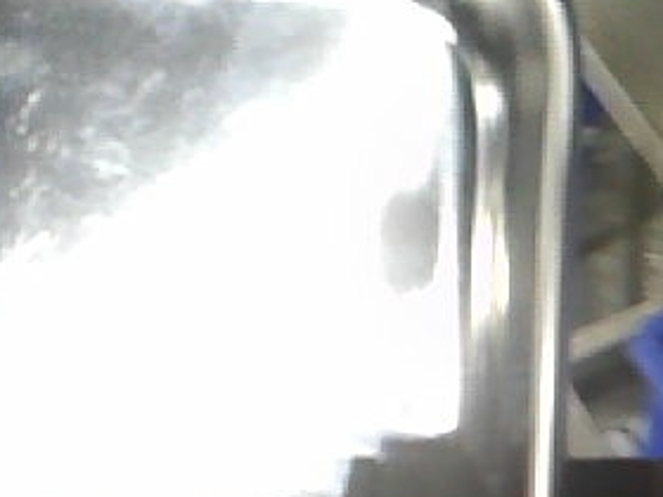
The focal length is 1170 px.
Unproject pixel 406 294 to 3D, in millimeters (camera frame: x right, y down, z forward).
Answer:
(10, 6, 154)

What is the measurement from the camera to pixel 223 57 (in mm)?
156

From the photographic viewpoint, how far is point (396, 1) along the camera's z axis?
0.165 metres

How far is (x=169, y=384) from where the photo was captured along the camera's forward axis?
0.153 m

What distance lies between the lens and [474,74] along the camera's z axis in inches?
6.38

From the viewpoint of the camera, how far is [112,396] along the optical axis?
0.155 meters

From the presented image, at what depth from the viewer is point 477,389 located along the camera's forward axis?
147mm

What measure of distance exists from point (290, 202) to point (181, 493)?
0.040 meters

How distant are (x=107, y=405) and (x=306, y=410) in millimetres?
25

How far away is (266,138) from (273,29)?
0.016m

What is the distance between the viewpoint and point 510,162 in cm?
14.7

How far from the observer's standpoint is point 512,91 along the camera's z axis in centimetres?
15.1

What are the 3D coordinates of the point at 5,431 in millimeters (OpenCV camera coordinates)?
(-41, 23, 159)

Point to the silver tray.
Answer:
(98,289)
